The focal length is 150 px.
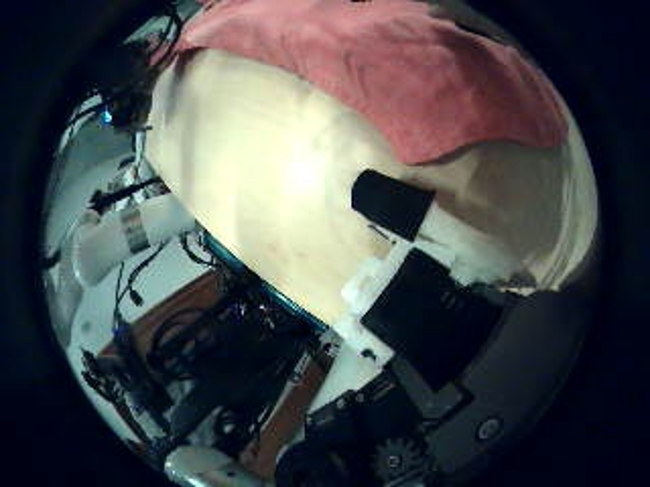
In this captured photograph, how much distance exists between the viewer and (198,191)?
16.2 cm

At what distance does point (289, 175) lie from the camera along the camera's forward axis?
0.313ft

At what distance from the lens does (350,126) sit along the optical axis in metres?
0.068

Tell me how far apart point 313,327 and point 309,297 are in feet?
0.482

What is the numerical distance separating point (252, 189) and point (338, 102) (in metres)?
0.089

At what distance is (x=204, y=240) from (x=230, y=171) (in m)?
0.270

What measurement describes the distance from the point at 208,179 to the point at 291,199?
0.392ft

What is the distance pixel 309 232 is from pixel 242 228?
78 millimetres

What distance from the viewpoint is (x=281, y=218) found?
0.372 ft

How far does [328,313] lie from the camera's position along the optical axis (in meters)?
0.134

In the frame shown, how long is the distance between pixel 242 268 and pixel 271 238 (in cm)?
18.9

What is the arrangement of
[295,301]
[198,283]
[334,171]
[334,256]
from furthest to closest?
[198,283] → [295,301] → [334,256] → [334,171]

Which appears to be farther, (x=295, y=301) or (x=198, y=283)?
(x=198, y=283)

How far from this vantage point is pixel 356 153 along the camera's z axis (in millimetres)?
73

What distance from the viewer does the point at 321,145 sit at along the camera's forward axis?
0.078 metres

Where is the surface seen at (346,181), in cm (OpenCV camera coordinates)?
(1.4, -3.2, 8.1)

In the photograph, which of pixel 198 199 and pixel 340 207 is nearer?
pixel 340 207

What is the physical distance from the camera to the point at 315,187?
3.58 inches

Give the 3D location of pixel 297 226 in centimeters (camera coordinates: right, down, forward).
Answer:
(-1.6, -1.0, 10.9)

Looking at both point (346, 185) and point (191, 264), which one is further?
point (191, 264)

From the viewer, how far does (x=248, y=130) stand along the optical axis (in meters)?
0.094

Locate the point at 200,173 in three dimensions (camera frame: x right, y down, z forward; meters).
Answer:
(-0.145, -0.080, 0.146)

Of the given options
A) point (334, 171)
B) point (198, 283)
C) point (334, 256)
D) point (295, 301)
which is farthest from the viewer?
point (198, 283)
